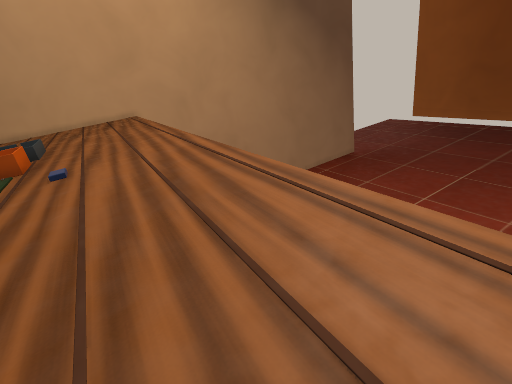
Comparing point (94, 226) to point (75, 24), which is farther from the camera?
point (75, 24)

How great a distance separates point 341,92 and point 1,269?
9.594 ft

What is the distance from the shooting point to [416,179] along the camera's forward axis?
88.23 inches

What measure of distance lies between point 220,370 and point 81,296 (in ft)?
0.511

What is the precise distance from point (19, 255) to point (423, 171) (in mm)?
2651

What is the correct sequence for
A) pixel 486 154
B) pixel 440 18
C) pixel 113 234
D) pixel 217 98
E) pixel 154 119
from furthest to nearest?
pixel 440 18
pixel 486 154
pixel 217 98
pixel 154 119
pixel 113 234

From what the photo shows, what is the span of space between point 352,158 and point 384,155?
1.023ft

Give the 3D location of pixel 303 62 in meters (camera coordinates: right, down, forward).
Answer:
(0.419, -1.143, 2.467)

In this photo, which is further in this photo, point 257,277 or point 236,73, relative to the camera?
point 236,73

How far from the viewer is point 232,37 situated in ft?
6.874

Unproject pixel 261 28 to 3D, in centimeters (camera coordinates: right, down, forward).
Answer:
(4.3, -128.0, 219.0)

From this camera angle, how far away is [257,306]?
208mm

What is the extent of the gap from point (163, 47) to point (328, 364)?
213.3 cm

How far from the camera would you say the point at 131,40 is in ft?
5.838

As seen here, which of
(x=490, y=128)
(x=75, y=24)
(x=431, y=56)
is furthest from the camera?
(x=431, y=56)

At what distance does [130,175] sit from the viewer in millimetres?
585

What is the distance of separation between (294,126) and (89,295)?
8.238 feet

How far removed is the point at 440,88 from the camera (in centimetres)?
375.8

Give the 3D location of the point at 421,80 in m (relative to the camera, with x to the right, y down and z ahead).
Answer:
(2.327, -1.568, 3.932)

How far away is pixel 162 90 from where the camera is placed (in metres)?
1.951

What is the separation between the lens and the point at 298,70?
8.082 feet

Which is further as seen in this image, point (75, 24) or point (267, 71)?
point (267, 71)

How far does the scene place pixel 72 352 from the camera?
196mm
